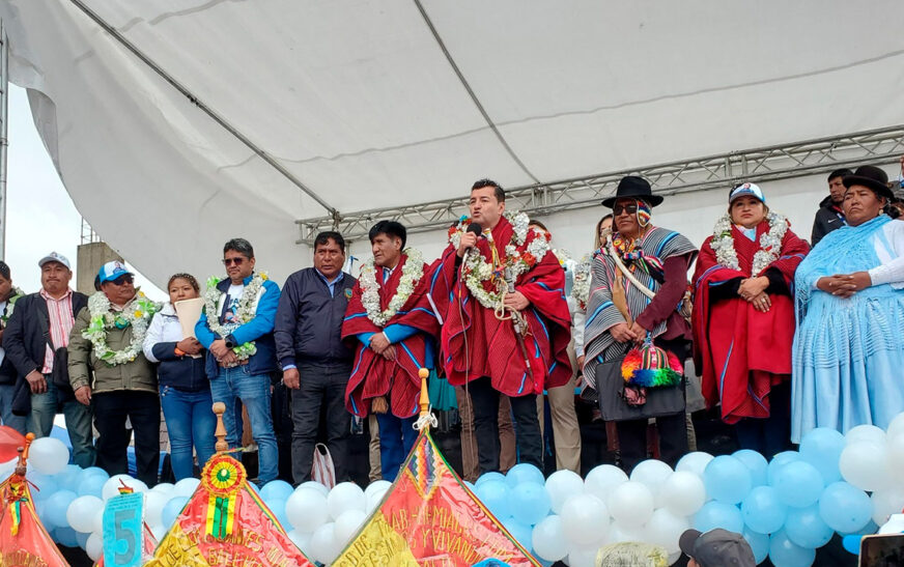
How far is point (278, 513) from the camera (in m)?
3.826
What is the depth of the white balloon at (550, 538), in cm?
327.3
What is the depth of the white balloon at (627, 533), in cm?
317.0
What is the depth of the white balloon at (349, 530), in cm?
341.8
